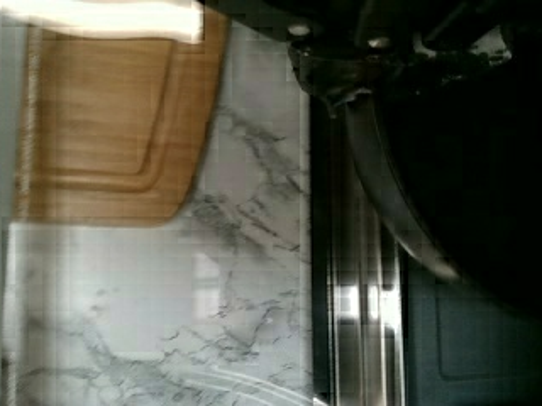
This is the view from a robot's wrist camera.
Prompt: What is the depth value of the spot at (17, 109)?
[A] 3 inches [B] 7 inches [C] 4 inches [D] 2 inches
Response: [B]

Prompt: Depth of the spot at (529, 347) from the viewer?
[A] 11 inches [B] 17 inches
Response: [A]

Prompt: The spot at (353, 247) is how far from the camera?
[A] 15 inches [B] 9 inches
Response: [B]

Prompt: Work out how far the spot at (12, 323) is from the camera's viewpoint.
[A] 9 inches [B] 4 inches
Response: [A]

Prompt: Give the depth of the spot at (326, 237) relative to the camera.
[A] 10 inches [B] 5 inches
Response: [A]

